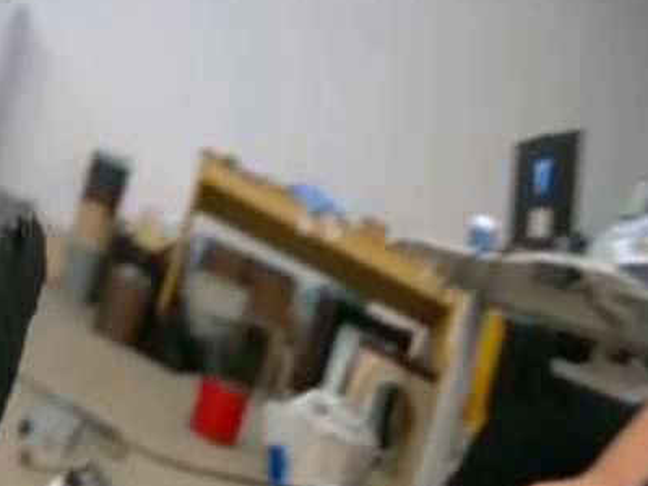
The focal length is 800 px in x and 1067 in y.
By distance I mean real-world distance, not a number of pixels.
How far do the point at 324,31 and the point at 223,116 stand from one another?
74.4 centimetres

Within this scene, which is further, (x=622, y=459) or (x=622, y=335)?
(x=622, y=335)

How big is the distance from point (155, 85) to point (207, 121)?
348 mm

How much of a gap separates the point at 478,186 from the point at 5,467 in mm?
3853

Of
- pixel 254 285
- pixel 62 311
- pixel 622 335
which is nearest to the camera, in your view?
pixel 622 335

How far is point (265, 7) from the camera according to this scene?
15.978 ft

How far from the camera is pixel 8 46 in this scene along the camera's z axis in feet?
14.51

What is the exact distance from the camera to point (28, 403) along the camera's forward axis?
7.164 ft

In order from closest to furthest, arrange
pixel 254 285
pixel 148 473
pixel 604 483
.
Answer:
pixel 604 483, pixel 148 473, pixel 254 285

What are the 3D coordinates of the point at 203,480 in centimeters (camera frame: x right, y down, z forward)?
(-35.0, 51.9, 230.1)

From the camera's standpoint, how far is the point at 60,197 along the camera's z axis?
465.4cm

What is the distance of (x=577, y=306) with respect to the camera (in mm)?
1793

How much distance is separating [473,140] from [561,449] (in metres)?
4.07

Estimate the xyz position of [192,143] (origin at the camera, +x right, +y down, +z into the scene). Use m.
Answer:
(-0.797, -0.454, 4.796)

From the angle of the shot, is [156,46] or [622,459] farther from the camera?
[156,46]

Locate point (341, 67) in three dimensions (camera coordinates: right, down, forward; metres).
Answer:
(0.113, -0.826, 4.959)

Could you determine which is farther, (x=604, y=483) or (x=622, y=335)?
(x=622, y=335)

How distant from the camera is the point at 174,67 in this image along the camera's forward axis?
188.04 inches

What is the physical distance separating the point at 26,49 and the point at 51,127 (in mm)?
369

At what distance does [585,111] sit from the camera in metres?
5.23

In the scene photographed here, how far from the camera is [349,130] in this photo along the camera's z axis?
497.1cm

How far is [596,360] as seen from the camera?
6.753 feet

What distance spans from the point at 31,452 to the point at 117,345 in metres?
1.75
